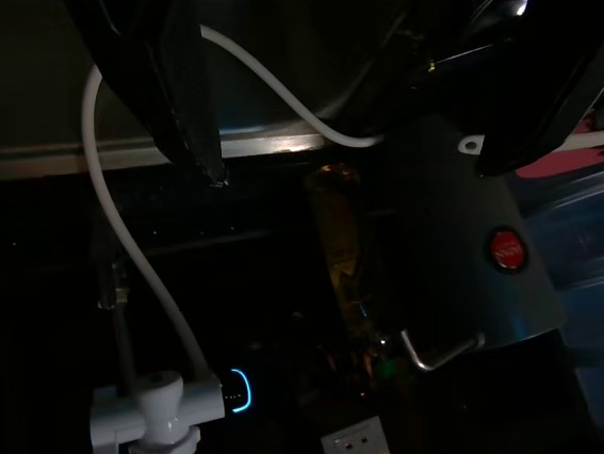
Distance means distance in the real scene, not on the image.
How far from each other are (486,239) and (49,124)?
1.402 feet

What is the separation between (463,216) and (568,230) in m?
0.217

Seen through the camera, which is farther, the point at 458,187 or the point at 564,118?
the point at 458,187

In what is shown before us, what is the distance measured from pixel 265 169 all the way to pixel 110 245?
0.616ft

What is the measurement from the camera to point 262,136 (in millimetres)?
462

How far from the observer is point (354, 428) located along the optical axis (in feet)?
1.672

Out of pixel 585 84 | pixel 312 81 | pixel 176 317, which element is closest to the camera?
pixel 585 84

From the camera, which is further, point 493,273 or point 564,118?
point 493,273

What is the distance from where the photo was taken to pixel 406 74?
1.203ft

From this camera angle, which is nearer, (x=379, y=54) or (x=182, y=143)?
(x=182, y=143)

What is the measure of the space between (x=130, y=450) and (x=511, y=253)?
14.11 inches

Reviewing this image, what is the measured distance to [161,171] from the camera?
450 mm

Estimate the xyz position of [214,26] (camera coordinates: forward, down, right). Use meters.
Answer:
(0.452, -0.214, -0.093)

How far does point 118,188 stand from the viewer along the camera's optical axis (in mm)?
450

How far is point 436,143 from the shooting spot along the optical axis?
42.4 cm

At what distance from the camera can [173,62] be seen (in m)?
0.073

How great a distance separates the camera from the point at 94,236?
0.411 metres

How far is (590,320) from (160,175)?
1.773ft

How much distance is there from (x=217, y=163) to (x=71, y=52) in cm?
40.1

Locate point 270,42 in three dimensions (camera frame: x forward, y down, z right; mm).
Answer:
(455, -199, -34)

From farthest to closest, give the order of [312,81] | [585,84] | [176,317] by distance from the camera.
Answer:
[312,81]
[176,317]
[585,84]

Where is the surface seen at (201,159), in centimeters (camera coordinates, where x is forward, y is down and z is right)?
(9.3, -1.5, -2.2)

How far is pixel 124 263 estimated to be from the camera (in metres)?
0.433
